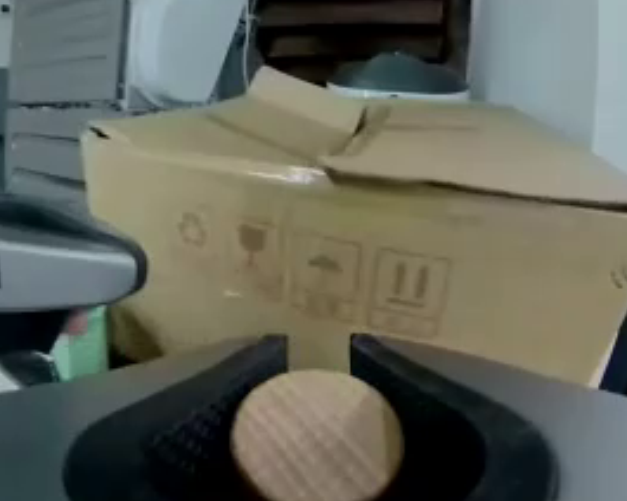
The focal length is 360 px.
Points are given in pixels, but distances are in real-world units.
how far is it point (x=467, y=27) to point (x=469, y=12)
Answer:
101 mm
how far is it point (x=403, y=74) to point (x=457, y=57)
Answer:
1190 mm
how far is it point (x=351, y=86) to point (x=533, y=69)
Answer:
640 mm
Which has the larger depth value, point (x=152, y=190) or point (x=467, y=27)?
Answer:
Point (x=467, y=27)
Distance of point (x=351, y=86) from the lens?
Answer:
1099 mm
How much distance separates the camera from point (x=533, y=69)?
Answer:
586 mm
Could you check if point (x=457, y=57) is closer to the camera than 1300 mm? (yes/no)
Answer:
No
